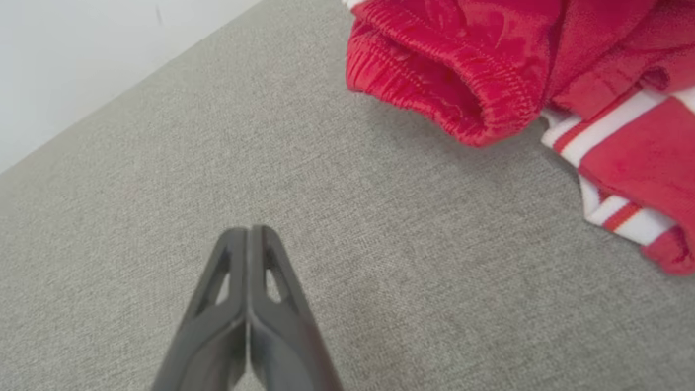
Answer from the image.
Relative to the camera, is the point at (498, 57) nearer than the point at (615, 341)? No
Estimate how far from the lens the point at (441, 333) is. 147 millimetres
So how far away from us is the point at (369, 117) in this picture? 211 millimetres
Does the point at (359, 113) or the point at (443, 220) sit farther from the camera? The point at (359, 113)
Distance, the point at (498, 57) to the point at (443, 220)? 53 millimetres
At what distance from the camera does the point at (325, 157) appear? 207 millimetres
How far off is the point at (615, 341) from the point at (441, 333)? 42 millimetres
